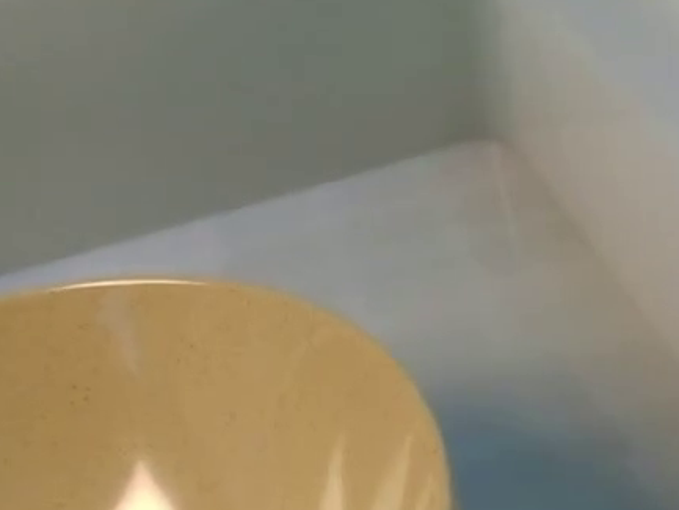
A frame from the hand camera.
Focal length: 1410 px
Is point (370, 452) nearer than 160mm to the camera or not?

No

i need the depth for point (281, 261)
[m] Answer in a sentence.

The estimated depth of point (281, 261) from the camera is 0.594m.

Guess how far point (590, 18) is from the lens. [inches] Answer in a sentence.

Point (590, 18) sits 19.5in from the camera.

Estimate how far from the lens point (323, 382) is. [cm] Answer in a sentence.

From where the picture was taken, point (323, 382) is about 37.5cm away.

